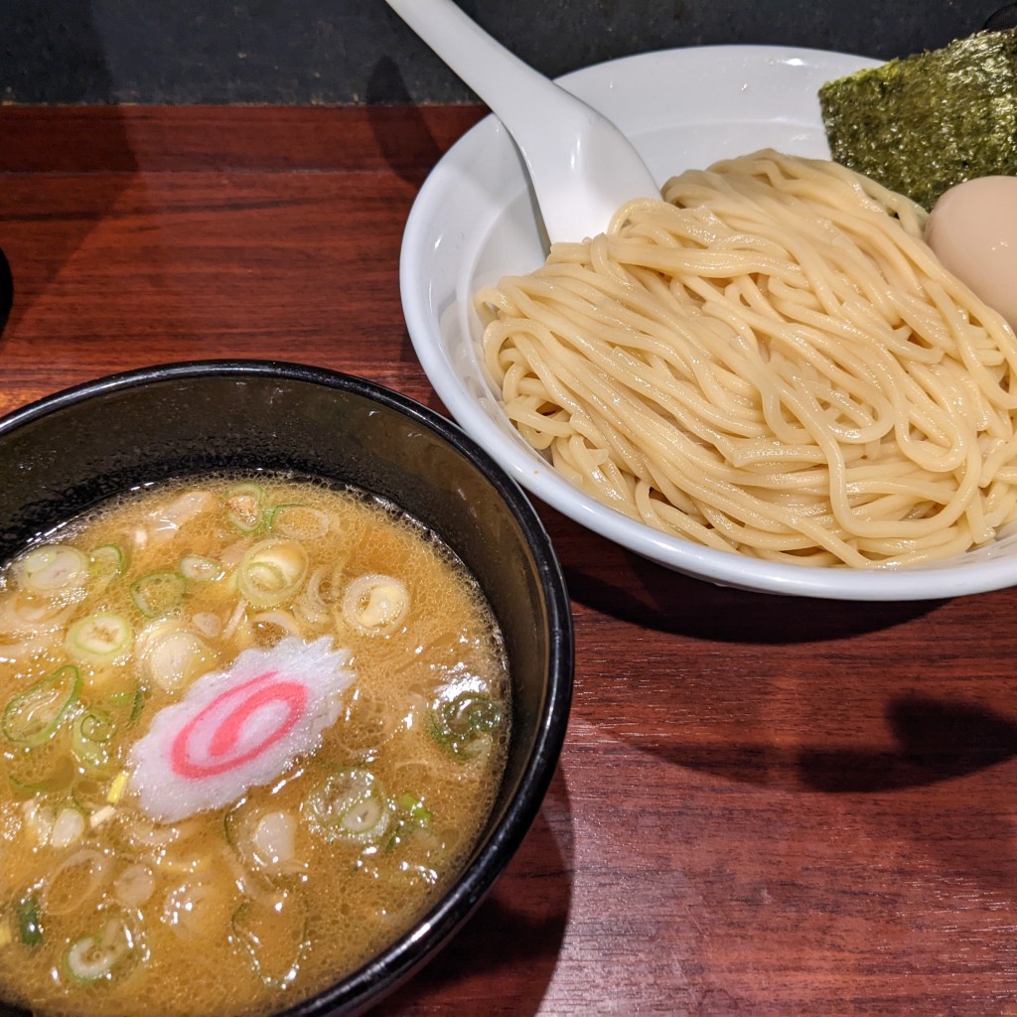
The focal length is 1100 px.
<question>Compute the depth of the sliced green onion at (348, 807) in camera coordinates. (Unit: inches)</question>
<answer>It's 9.2 inches away.</answer>
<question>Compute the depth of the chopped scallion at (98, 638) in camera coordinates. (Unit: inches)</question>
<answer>It's 10.0 inches away.</answer>
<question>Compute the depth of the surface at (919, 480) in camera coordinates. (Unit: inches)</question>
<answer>It's 12.8 inches away.</answer>
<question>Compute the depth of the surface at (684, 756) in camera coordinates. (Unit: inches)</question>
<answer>It's 11.1 inches away.</answer>
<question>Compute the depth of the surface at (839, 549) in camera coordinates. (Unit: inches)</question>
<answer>It's 12.1 inches away.</answer>
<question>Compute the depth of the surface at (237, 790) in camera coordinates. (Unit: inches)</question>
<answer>It's 9.2 inches away.</answer>
